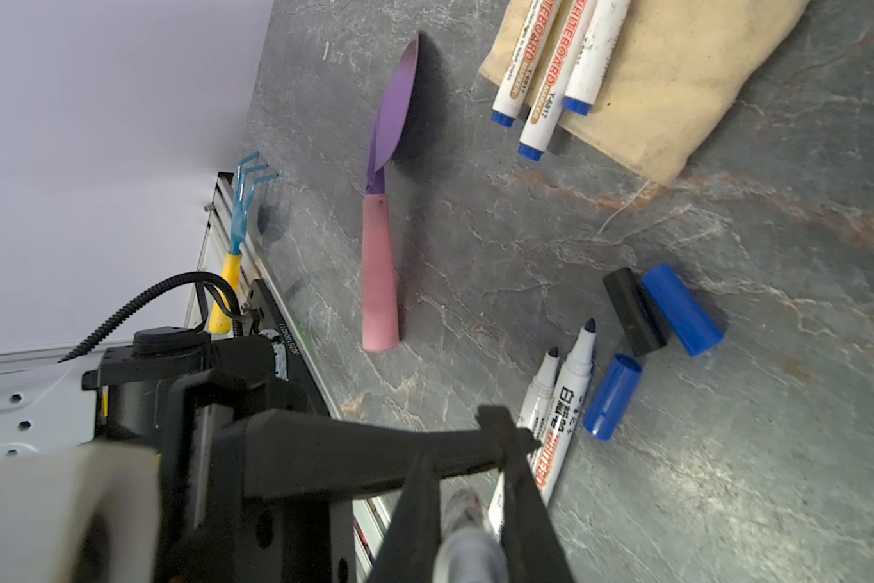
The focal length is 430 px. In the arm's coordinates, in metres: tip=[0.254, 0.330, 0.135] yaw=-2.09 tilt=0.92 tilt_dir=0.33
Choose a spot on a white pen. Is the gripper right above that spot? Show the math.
White pen: pixel (470, 579)
Spot straight below the gripper: (666, 374)
Gap right in the image ≈ 0.024 m, after correcting for the viewing angle (in raw pixels, the point is left of the landing spot)
Gap up in the image ≈ 0.001 m
Image right, in the arm's axes = (cos(yaw), sin(yaw)) = (cos(-2.09), sin(-2.09)) = (-0.496, -0.868)
Image up, in the arm's axes = (-sin(yaw), cos(yaw)) = (0.868, -0.496)
Move = gap right × image right + gap up × image up = 0.024 × (-0.496, -0.868) + 0.001 × (0.868, -0.496) = (-0.011, -0.021) m
New position = tip + move = (0.254, 0.330) + (-0.011, -0.021) = (0.243, 0.309) m
Distance to move = √((-0.011)² + (-0.021)²) = 0.024 m
Lined up (within 0.02 m)? 0.024 ≥ 0.02, so no
